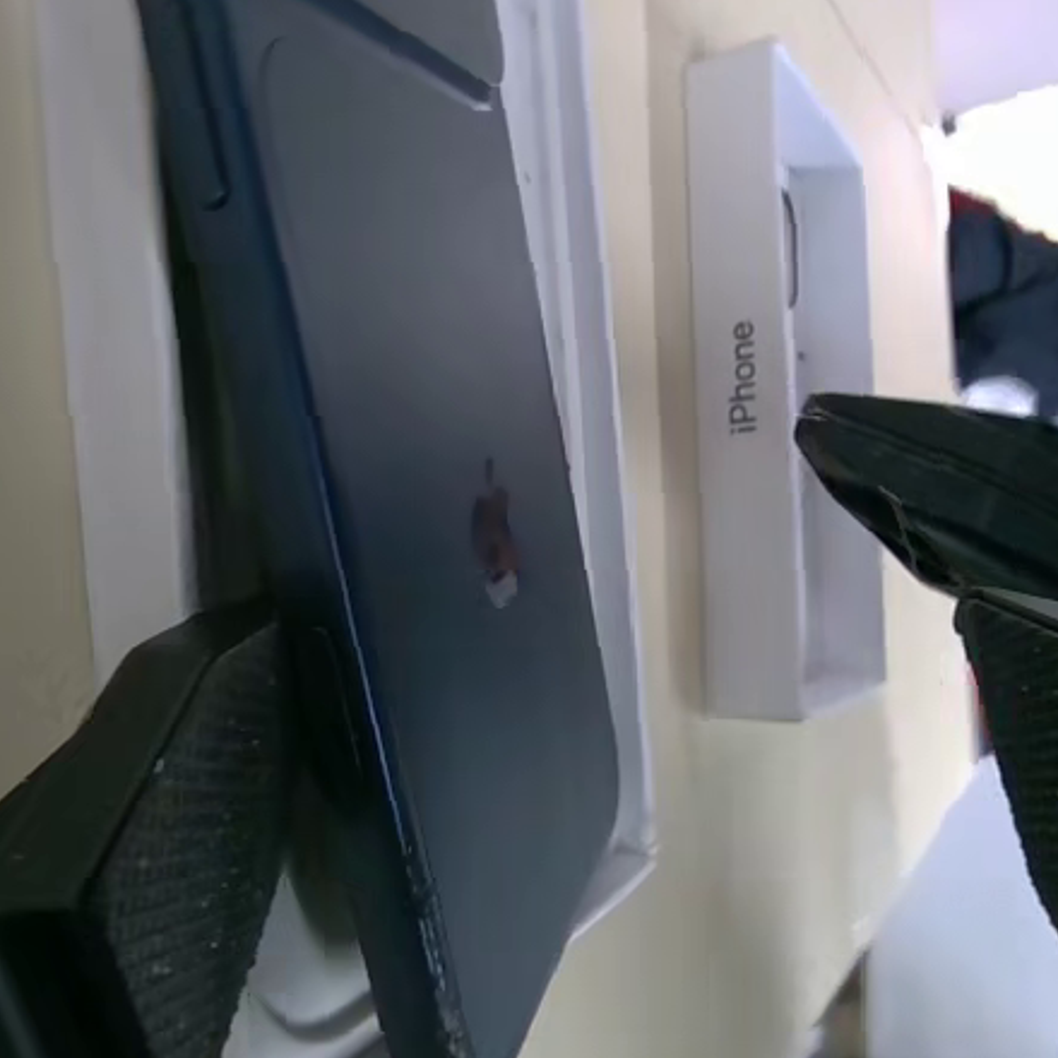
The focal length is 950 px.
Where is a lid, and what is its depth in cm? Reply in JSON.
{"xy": [761, 388], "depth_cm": 25.4}
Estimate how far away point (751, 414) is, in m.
0.25
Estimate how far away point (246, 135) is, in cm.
7.9
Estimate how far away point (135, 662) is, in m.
0.07
